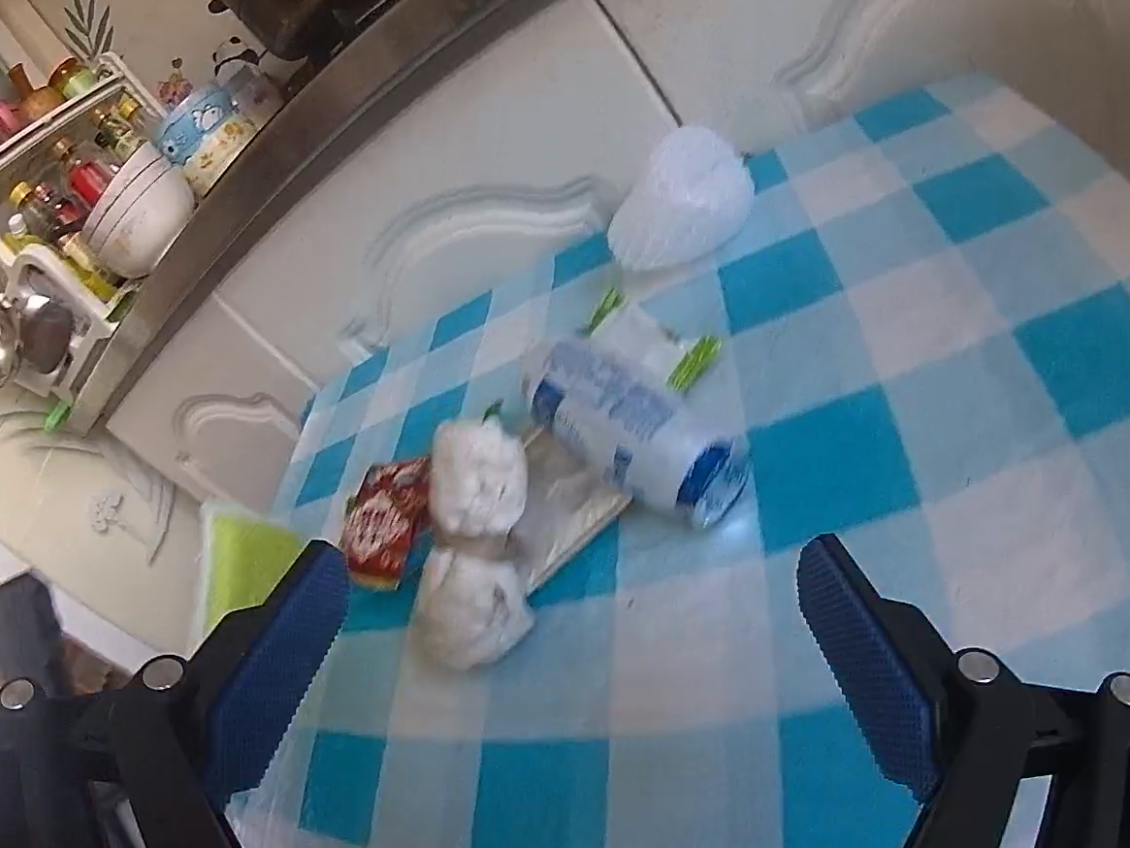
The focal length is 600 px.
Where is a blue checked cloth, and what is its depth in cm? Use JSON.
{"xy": [982, 368], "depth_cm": 18.0}
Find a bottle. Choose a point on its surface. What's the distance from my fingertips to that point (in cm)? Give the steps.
Where the fingertips would meet: at (584, 548), depth: about 12.9 cm
Bottle: at (631, 429), depth: about 20.4 cm
Ahead = object depth - fingertip depth = 20.4 - 12.9 = 7.5 cm
Right of the fingertips: about 1.7 cm
Down from the fingertips: about -2.1 cm
Distance = sqrt(ahead^2 + right^2 + down^2) = sqrt(7.5^2 + 1.7^2 + (-2.1)^2) = 8.0 cm
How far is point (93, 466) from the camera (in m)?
0.68
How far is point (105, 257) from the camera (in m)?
0.45
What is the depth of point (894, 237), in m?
0.25
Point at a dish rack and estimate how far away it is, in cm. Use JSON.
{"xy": [92, 311], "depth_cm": 48.9}
